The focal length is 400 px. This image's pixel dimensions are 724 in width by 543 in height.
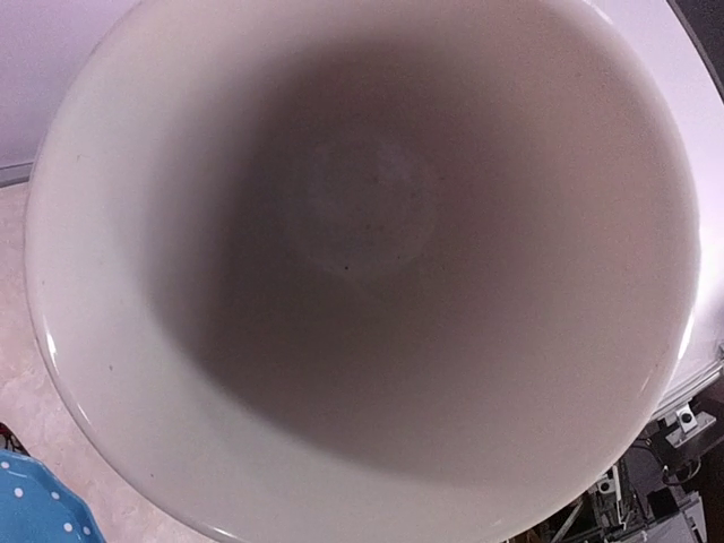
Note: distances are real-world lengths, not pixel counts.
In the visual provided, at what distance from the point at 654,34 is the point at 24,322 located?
0.97 m

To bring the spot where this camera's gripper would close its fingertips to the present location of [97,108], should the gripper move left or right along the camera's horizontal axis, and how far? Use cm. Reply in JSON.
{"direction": "left", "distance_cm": 5.0}

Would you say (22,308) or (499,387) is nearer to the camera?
(499,387)

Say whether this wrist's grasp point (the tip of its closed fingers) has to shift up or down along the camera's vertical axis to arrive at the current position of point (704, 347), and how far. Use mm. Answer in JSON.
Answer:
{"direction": "down", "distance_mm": 109}

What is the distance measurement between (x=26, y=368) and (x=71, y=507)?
0.508ft

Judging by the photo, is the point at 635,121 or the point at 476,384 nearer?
the point at 635,121

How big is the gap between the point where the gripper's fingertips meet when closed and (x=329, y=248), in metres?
0.07

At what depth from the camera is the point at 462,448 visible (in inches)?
2.73

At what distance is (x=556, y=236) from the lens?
0.249 ft

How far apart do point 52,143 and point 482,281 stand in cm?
9.7

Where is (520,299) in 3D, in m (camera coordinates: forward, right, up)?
(0.084, 0.035, -0.006)

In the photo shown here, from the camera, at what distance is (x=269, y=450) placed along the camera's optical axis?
0.07 meters

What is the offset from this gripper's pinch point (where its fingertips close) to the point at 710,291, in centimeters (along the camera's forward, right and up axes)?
(48.8, 69.0, 1.3)

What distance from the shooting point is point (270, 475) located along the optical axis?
0.06 m

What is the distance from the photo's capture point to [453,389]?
8.2 cm

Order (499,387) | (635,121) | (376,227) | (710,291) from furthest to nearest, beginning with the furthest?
(710,291), (376,227), (499,387), (635,121)

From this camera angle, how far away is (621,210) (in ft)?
0.20

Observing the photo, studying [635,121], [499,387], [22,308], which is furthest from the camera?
[22,308]

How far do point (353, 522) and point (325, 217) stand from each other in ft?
0.30

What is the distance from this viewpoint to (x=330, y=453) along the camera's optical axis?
0.07m

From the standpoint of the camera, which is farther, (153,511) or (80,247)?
(153,511)

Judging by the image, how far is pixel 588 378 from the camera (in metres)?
0.06

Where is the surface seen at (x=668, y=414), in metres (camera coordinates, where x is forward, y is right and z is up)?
(0.669, 0.678, -0.317)

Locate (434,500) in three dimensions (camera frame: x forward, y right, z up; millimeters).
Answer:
(62, 13, -40)

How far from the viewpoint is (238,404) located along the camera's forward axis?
0.07 metres

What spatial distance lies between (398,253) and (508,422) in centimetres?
7.3

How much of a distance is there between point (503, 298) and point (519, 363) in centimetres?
1.7
